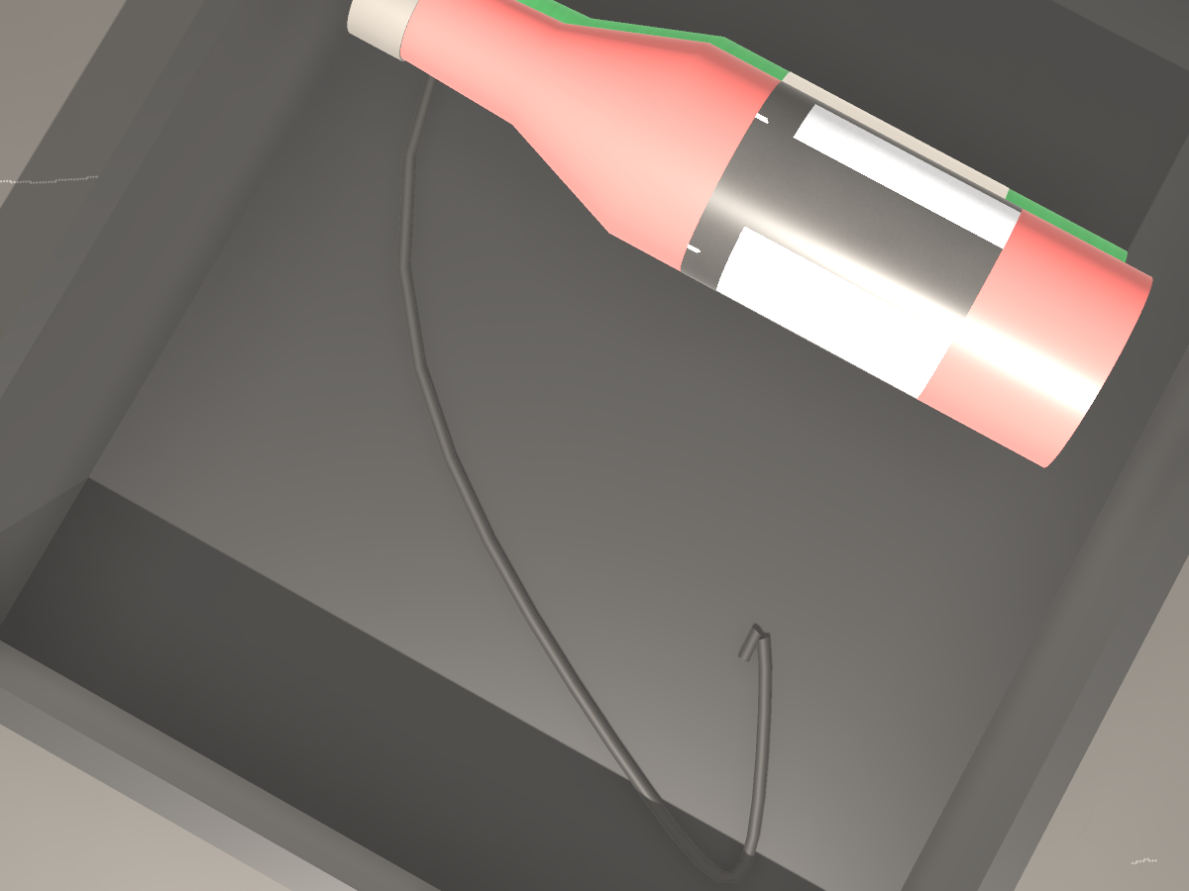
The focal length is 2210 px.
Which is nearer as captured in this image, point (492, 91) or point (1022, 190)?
point (492, 91)

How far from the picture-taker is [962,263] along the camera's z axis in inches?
23.07

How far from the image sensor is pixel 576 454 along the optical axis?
69.8 cm

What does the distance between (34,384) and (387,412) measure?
13.1 cm

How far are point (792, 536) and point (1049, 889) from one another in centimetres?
13.4

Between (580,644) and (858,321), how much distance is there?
0.505ft

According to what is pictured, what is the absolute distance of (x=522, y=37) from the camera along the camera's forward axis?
2.008ft

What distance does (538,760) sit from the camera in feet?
2.246

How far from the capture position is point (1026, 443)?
0.601 meters

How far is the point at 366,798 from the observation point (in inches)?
26.89

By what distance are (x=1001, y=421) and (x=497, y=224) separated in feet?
0.623

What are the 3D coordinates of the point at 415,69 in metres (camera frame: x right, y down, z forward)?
(-0.058, -0.122, 0.715)

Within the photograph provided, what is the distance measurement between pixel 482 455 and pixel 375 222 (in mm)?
83

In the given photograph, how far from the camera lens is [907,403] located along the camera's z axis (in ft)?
2.295

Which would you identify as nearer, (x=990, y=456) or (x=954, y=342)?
(x=954, y=342)

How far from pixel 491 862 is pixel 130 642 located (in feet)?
0.433

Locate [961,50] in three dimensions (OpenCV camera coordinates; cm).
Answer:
(11.9, -12.8, 71.5)

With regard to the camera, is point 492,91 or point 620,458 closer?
point 492,91

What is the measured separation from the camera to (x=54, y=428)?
0.639 meters

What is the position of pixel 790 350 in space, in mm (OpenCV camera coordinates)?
(62, -30, 702)

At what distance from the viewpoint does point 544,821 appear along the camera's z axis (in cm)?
68.2
